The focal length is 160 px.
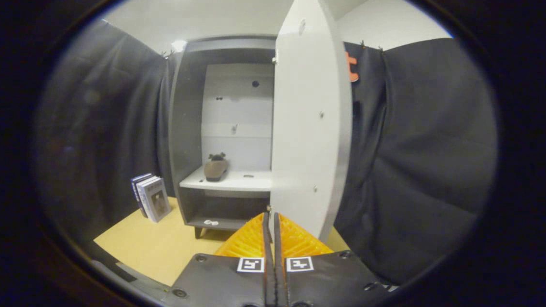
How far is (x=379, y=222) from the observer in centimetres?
76.5

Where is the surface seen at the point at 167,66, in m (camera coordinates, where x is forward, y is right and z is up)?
(0.804, -0.785, 0.746)

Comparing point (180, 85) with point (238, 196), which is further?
point (238, 196)

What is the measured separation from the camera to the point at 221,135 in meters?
0.723

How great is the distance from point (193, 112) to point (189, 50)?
0.303m

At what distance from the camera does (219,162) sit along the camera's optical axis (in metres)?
0.534

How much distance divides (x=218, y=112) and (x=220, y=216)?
0.545m

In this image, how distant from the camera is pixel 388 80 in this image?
675 mm

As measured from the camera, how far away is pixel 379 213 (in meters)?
0.784

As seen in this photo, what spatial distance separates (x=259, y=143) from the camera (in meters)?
0.750

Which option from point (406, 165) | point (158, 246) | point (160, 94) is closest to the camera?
point (158, 246)

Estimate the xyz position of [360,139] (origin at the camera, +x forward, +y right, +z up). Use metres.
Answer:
(0.849, 0.528, 0.095)

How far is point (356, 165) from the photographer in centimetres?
90.3

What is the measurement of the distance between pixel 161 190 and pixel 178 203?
300 mm

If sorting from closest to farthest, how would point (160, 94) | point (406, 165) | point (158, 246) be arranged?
point (158, 246) → point (406, 165) → point (160, 94)

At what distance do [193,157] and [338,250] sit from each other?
2.510ft

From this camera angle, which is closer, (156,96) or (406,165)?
(406,165)

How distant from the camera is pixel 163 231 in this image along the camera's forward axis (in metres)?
0.530

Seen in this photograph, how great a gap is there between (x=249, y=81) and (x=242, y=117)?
0.716 feet

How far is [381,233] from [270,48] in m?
1.285

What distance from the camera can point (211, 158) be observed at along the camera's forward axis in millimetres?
613

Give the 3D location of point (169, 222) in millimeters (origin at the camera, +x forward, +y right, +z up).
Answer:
(613, -531, -411)
